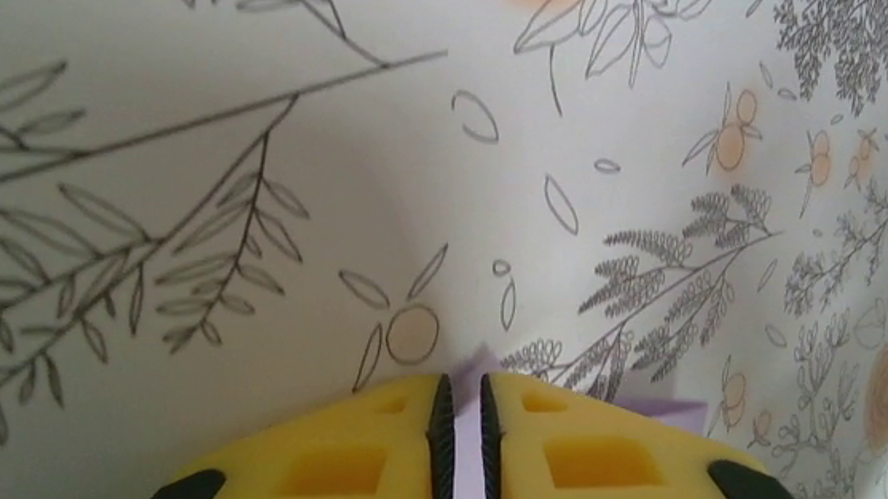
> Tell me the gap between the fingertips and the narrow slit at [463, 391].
6 millimeters
